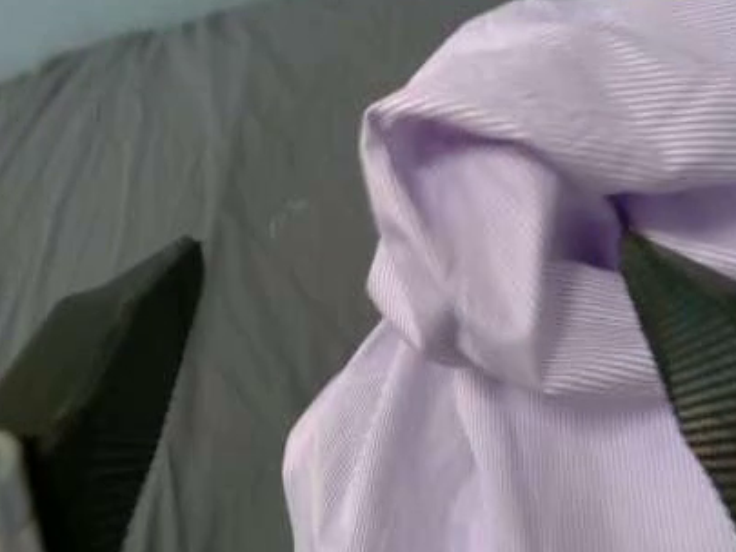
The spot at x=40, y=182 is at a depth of 28 inches.
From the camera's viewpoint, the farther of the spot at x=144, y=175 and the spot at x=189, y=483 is the spot at x=144, y=175.
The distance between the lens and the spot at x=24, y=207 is 27 inches.
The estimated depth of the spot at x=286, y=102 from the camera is 23 inches.
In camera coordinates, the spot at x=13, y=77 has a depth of 38 inches.
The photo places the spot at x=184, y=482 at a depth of 17 inches.
